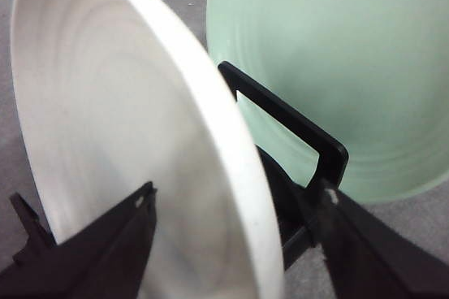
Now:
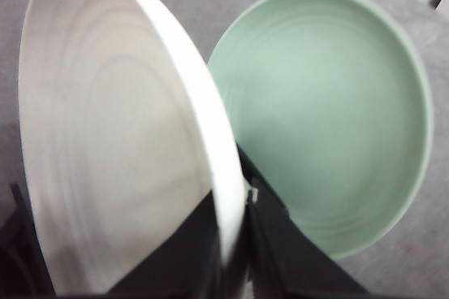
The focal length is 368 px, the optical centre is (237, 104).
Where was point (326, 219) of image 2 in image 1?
[396, 148]
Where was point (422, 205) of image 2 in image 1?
out of view
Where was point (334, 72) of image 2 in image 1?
out of view
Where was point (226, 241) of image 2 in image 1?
moved
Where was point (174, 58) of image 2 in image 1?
moved
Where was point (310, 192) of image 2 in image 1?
[367, 121]
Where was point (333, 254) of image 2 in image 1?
[416, 188]
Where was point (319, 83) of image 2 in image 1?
out of view
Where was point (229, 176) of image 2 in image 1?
moved
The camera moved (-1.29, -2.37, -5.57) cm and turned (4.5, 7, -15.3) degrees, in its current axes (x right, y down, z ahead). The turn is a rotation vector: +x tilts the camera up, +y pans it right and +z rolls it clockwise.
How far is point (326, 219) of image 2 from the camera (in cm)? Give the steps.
Same point in image 1: (396, 148)
Lens distortion: small
Without the rotation = (396, 148) rotated by (-4.5, -7, 15.3) degrees = (327, 209)
Shift in y = 209 − 219 = -10 px
Pixels from centre = 209 − 104 = 105 px
Depth = (focal length × move down − pixels from centre × move ahead) ÷ shift = (368 × (-2.37) − 105 × (-5.57)) ÷ (-10) = (-872.16 − (-584.85)) ÷ (-10) = -287.31 ÷ (-10) = 28.7 cm
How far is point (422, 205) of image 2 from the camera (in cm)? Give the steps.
Same point in image 1: out of view, so can't triangulate
Depth ≈ 38.9 cm
